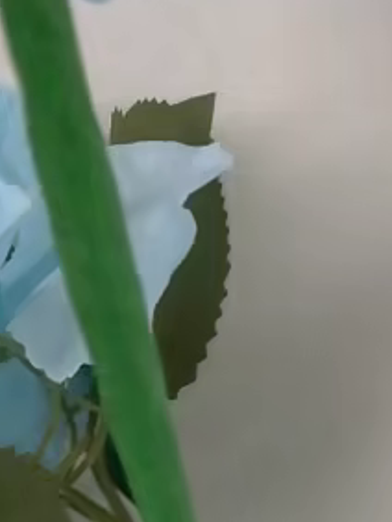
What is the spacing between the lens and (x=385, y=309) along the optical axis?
0.653 ft

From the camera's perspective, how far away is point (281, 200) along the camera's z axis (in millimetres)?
205

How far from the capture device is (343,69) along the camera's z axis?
20.0 centimetres

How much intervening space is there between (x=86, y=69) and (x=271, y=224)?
0.070 m

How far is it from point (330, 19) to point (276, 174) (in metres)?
0.044

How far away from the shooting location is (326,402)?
20.4cm

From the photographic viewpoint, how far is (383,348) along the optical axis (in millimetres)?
200

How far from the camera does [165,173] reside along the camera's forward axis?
0.136 m

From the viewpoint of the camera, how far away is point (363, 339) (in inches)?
7.91

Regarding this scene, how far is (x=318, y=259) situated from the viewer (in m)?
0.203

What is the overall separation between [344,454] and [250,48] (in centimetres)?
11.8

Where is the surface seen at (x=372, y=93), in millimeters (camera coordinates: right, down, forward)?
(48, -46, 198)

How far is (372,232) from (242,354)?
5.1cm

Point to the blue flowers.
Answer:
[45, 265]

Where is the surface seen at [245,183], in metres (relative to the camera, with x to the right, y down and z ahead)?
(0.014, -0.022, 0.208)
